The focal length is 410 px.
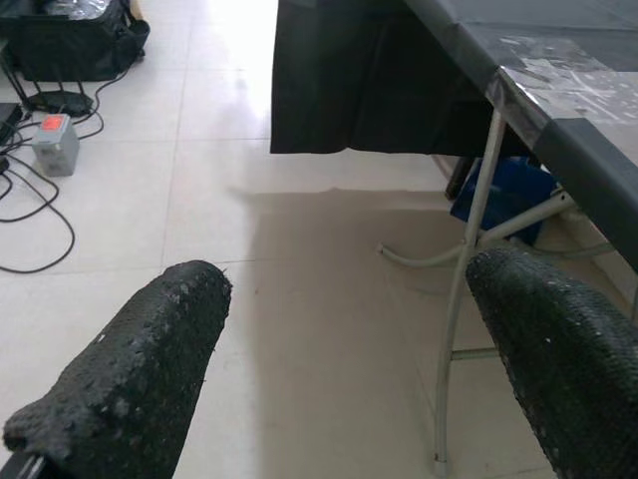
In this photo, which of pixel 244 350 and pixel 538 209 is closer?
pixel 538 209

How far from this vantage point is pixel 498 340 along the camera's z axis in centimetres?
9.0

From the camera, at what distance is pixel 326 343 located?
866mm

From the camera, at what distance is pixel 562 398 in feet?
0.223

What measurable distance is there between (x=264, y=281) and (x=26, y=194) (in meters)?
0.691

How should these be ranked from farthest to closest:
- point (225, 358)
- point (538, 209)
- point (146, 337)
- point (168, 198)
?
point (168, 198), point (225, 358), point (538, 209), point (146, 337)

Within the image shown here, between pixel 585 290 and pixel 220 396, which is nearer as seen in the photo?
pixel 585 290

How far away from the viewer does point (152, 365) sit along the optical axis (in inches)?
2.50

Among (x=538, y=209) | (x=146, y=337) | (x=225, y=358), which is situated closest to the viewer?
(x=146, y=337)

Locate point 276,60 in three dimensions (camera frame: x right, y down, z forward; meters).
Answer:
(-0.098, -0.373, 0.829)

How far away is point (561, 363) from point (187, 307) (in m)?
0.068

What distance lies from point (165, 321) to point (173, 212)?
3.483ft

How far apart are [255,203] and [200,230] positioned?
175 millimetres

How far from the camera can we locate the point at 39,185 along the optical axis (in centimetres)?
108.5

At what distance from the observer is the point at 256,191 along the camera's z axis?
1158 millimetres

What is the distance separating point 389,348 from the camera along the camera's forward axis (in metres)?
0.880

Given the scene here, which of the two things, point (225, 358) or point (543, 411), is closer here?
point (543, 411)

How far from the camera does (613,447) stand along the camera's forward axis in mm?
60

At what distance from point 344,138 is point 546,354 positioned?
2.913 ft

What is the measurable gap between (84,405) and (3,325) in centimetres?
98.1

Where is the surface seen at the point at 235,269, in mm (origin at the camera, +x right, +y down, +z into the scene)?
(-209, 68, 957)

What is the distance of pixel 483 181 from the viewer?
1.968 ft

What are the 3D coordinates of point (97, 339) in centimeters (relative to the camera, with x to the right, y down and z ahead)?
(-3.7, 1.6, 6.6)
